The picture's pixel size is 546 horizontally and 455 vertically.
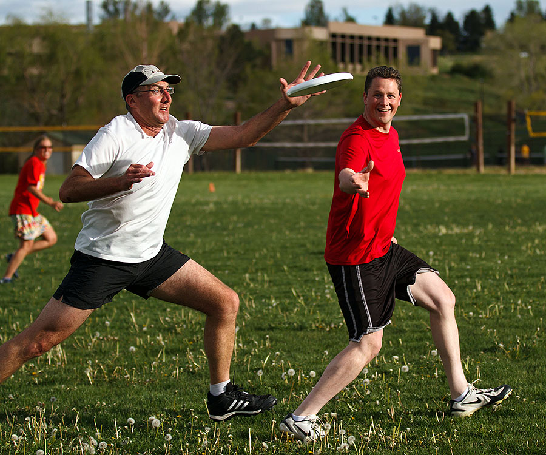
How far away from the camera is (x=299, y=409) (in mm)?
4492

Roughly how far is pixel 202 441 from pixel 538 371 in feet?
8.46

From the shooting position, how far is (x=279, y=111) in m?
4.91

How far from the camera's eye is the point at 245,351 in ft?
20.9

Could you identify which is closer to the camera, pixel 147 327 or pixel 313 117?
pixel 147 327

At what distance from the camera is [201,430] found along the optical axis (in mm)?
4699

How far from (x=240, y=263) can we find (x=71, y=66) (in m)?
57.3

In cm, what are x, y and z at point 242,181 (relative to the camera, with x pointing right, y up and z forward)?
(-125, 189, 3078)

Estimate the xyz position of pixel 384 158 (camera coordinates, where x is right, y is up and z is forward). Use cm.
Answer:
(66, 41, 451)

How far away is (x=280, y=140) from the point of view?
2153 inches

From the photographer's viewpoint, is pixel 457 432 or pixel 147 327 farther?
pixel 147 327

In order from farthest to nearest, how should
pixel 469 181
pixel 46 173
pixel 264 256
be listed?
pixel 46 173 → pixel 469 181 → pixel 264 256

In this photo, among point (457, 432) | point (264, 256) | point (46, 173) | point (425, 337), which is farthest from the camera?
point (46, 173)

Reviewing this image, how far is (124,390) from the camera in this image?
5.50 metres

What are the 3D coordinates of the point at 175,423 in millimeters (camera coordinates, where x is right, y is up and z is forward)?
(-621, -1247, 4816)

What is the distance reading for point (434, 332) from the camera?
4832 mm

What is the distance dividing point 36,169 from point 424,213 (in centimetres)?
914

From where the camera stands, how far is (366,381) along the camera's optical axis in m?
5.34

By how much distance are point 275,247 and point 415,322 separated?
5457 mm

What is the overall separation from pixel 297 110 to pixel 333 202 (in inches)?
2279

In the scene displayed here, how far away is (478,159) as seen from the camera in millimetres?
29906

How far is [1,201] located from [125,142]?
2104 cm

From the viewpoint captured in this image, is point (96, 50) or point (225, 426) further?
point (96, 50)
